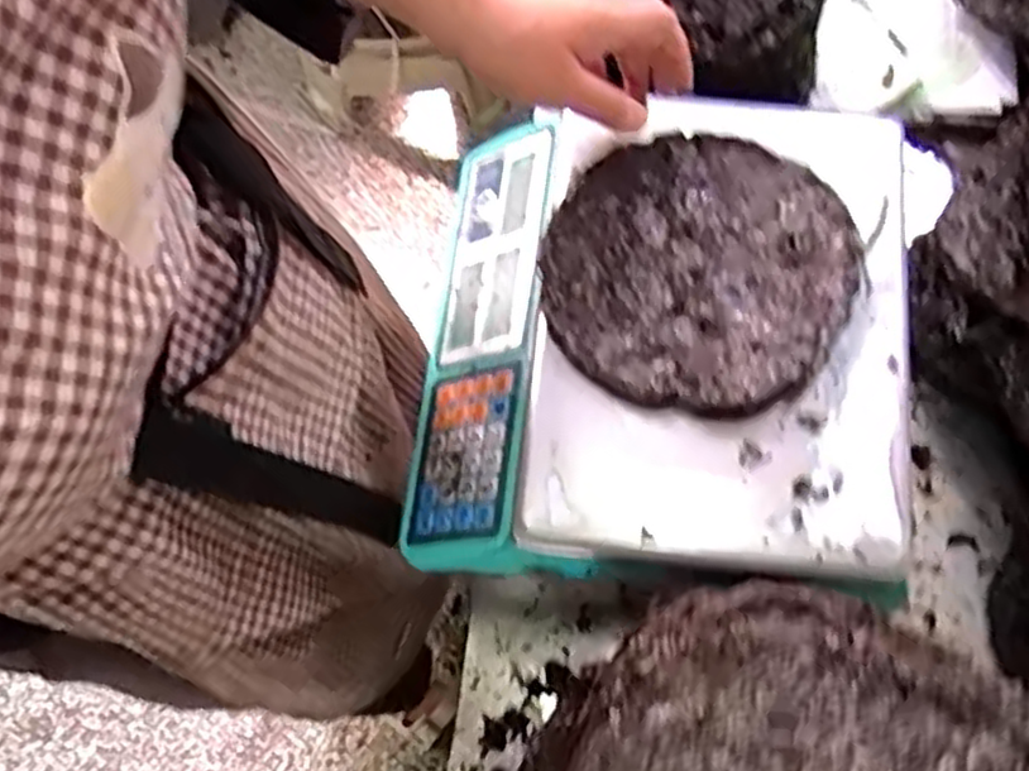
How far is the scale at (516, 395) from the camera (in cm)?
57.7
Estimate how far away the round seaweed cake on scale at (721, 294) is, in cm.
55.2
